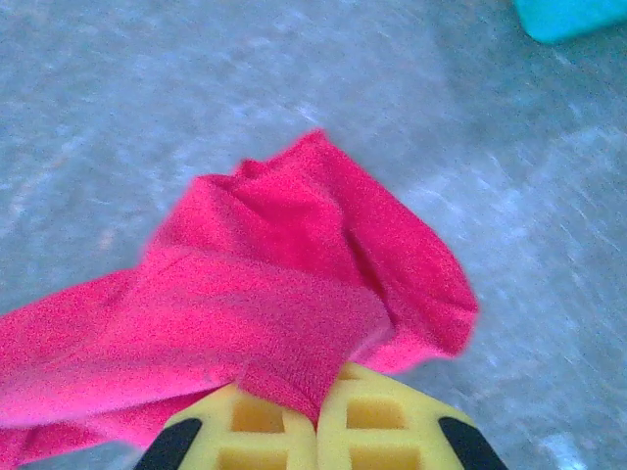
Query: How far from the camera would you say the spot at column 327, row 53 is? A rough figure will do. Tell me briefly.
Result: I'd estimate 12 inches.
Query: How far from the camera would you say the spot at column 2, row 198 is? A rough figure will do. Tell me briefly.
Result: I'd estimate 15 inches.
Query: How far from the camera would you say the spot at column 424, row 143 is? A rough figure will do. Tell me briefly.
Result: I'd estimate 11 inches.
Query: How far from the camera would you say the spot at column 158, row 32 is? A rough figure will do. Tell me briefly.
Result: I'd estimate 14 inches.
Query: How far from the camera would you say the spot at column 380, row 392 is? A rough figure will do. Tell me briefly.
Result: I'd estimate 3 inches.
